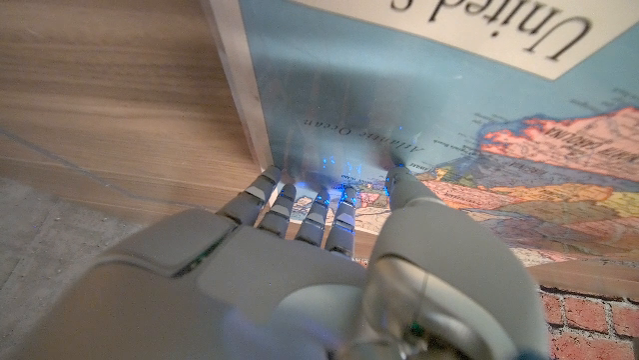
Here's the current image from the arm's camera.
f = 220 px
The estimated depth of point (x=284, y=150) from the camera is 151 mm.
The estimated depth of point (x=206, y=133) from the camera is 164 mm.
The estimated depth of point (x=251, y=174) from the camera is 215 mm.
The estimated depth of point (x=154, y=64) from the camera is 115 mm.
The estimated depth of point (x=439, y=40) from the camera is 75 mm.
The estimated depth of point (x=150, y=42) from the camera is 104 mm.
